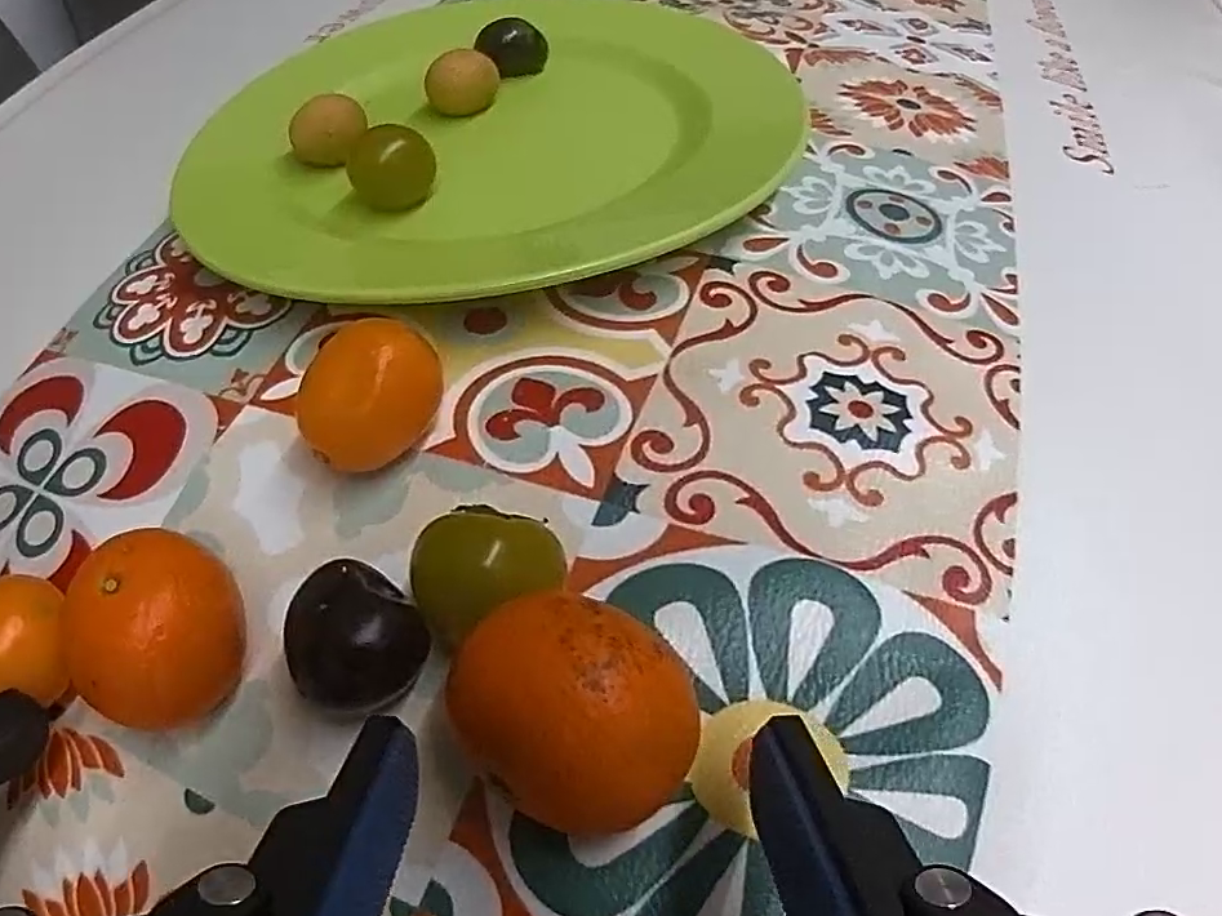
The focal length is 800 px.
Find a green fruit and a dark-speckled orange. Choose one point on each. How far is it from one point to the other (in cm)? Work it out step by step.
Green fruit: pixel (485, 569), depth ≈ 13.8 cm
Dark-speckled orange: pixel (573, 708), depth ≈ 11.0 cm
Difference in the image plane ≈ 2.4 cm
Depth difference = 13.8 − 11.0 = 2.8 cm
Total distance = √(difference in the image plane² + depth difference²) = √(2.4² + 2.8²) = 3.7 cm
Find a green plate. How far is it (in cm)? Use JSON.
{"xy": [638, 173], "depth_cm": 23.5}
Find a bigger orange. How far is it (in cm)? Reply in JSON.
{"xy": [154, 627], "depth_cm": 12.7}
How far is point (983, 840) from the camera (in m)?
0.127
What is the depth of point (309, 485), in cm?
18.0
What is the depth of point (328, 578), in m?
0.141
